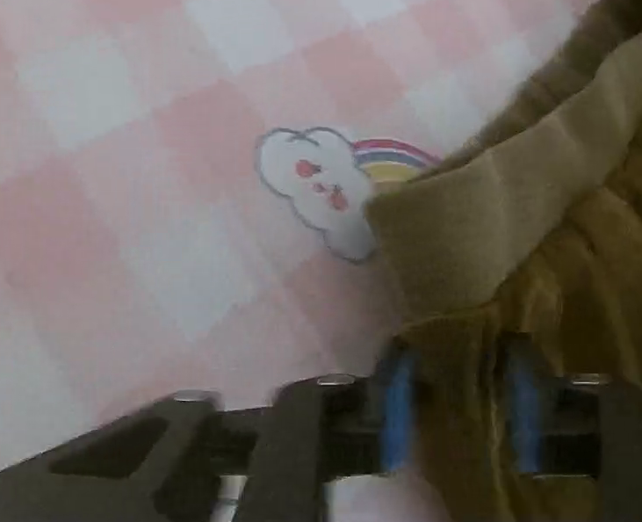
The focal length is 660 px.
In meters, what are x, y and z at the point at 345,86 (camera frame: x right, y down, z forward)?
(0.006, -0.051, 0.190)

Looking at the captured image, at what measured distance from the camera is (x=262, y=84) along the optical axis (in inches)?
6.92

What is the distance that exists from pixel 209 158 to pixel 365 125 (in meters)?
0.052

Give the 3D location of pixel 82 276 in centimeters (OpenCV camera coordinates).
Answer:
(-5.3, 0.4, 13.8)

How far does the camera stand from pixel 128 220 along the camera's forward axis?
147 millimetres

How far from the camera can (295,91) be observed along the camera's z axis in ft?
0.592

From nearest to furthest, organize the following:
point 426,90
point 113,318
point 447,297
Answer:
point 113,318, point 447,297, point 426,90

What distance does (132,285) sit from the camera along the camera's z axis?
5.66 inches

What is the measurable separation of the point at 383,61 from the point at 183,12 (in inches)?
2.64

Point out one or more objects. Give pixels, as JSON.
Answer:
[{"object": "waistband", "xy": [551, 148]}]

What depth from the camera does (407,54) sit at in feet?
0.681

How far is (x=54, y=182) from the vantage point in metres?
0.140

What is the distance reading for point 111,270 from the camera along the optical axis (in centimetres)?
14.2

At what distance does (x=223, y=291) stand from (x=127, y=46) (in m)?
0.067

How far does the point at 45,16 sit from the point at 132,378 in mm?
90

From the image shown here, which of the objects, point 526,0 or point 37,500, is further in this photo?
point 526,0

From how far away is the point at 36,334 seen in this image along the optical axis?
130 millimetres

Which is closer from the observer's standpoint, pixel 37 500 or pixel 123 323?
pixel 37 500
